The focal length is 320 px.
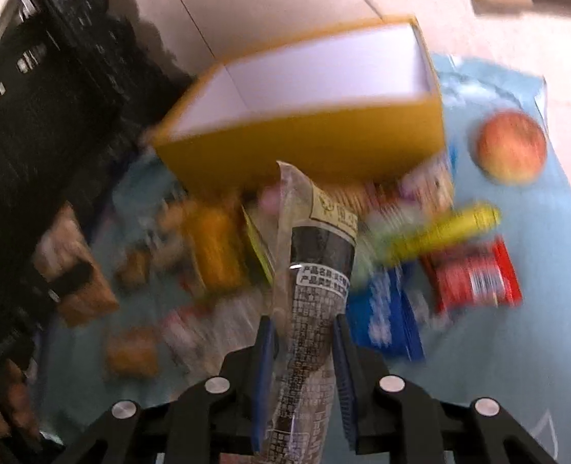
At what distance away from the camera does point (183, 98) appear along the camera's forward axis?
0.540m

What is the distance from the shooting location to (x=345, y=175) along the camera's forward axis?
31.8 cm

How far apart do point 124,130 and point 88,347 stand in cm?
42.7

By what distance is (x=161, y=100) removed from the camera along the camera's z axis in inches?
21.79

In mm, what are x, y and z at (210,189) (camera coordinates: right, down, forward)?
(-97, -55, 396)

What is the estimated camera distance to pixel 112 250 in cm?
46.5

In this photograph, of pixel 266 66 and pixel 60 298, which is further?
pixel 266 66

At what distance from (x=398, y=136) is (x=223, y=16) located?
16.55 inches

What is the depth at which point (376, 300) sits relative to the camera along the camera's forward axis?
23.5 cm

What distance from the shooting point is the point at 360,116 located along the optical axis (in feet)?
0.819

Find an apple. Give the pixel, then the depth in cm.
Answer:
(511, 144), 22.8 cm

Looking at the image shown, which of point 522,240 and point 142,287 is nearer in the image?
point 522,240

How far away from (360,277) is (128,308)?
1.034 feet

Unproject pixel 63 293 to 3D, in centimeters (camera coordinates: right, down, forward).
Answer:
(-16.0, 4.1, 18.2)

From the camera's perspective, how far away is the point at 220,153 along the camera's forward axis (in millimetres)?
334

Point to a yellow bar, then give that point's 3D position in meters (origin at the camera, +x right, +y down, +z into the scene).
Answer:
[451,228], at (0.145, -0.005, 0.249)

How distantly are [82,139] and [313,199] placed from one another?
1.881 feet

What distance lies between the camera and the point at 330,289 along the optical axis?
124 millimetres

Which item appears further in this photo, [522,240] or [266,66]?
[266,66]
